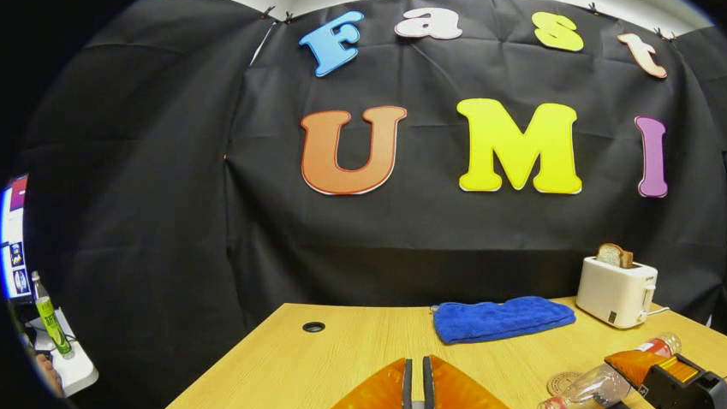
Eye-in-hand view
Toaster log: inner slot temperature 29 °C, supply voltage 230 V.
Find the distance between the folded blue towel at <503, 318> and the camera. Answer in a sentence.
Along the camera's viewing axis, the folded blue towel at <503, 318> is 47.7 centimeters out.
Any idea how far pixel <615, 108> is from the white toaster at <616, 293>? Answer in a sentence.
The vector from pixel <615, 108> to the white toaster at <616, 293> has a length of 64.8 centimeters.
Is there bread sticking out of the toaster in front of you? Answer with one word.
Yes
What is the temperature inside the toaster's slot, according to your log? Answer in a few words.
29 °C
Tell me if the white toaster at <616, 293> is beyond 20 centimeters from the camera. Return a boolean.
true
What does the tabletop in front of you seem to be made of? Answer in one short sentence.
It seems to be made of light-coloured wood or a wood-look laminate.
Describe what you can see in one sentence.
A wooden table holds a folded blue cloth, a white toaster with bread and a clear bottle by an orange and black gripper, in front of a black backdrop with colourful letters.
